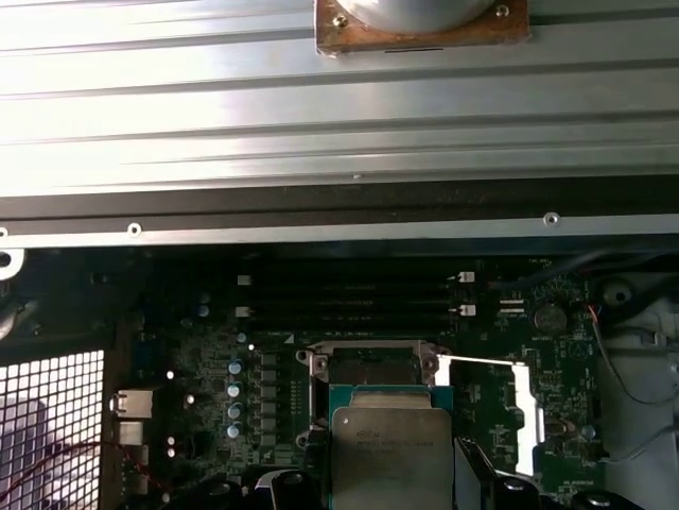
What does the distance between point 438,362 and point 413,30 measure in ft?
0.793

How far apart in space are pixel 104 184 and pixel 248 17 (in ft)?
0.573

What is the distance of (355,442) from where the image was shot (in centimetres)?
13.8

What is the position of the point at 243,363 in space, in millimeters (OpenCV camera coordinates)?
(-64, 68, 280)

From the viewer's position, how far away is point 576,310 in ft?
0.914

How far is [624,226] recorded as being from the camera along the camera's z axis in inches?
4.77

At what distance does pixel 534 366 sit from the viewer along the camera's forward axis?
27.7cm

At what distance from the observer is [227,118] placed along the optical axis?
1.045 ft

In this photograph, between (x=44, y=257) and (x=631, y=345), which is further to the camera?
(x=631, y=345)

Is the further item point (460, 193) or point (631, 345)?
point (631, 345)

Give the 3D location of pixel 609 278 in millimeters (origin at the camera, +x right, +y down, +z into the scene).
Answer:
(183, 12, 282)

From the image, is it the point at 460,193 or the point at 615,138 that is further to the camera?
the point at 615,138

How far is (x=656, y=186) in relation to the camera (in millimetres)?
122

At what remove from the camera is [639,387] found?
273 mm

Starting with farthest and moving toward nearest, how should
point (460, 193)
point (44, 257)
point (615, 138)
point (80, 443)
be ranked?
1. point (615, 138)
2. point (80, 443)
3. point (44, 257)
4. point (460, 193)

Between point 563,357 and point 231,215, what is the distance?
245mm

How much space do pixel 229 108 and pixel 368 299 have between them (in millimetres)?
178

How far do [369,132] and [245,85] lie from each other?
102mm

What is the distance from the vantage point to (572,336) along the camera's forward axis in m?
0.277

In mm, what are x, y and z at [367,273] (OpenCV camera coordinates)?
(19, 8, 286)

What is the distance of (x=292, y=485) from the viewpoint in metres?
0.105

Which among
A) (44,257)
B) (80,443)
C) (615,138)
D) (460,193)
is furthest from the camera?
(615,138)

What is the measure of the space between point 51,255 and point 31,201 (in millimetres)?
27
